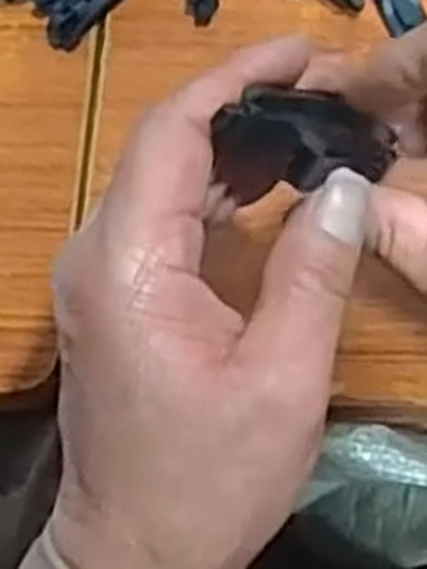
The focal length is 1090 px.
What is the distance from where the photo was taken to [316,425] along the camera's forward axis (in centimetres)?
27.1

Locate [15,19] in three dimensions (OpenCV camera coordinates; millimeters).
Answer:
(-86, -115, 473)

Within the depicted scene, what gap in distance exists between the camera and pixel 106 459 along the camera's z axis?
0.890ft

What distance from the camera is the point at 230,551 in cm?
27.3

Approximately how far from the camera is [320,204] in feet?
0.93

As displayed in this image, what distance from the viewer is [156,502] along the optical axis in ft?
0.88

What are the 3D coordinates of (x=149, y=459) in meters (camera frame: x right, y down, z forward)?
(-0.014, 0.040, 0.264)

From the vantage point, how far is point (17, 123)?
0.46m

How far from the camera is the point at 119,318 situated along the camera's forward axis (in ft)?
0.86

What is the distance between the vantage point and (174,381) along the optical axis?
0.853 ft

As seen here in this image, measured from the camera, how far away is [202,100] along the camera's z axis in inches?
10.79

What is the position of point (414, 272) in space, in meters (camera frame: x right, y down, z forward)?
(0.054, -0.003, 0.292)

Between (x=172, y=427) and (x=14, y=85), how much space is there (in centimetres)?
24.8

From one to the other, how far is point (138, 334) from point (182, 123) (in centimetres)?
5.4
